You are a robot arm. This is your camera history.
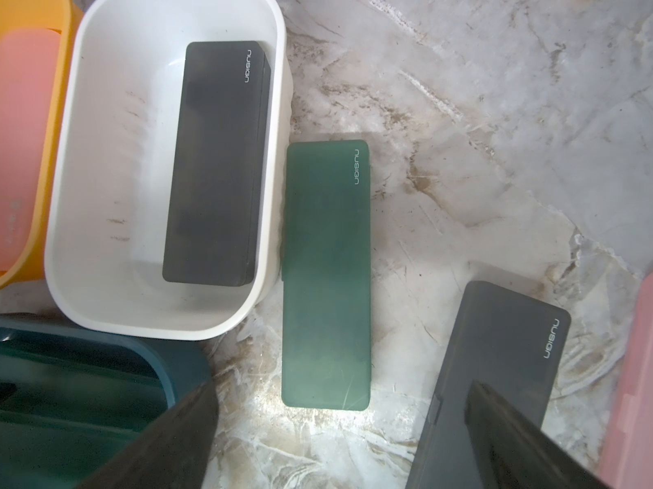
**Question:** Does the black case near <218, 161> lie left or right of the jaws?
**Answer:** left

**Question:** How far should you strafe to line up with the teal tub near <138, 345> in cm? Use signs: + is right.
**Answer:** -13.6

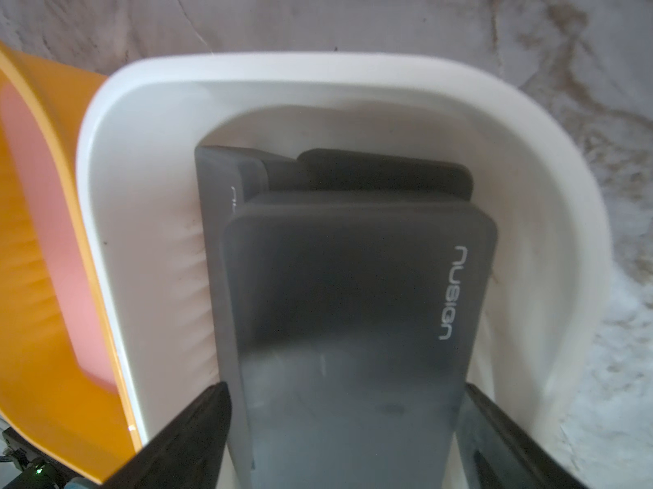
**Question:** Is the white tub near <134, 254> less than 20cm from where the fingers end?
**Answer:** yes

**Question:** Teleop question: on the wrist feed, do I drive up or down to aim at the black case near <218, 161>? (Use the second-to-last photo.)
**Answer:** up

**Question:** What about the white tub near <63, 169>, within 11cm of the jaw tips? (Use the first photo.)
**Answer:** no

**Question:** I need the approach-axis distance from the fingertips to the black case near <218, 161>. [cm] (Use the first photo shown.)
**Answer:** 16.9

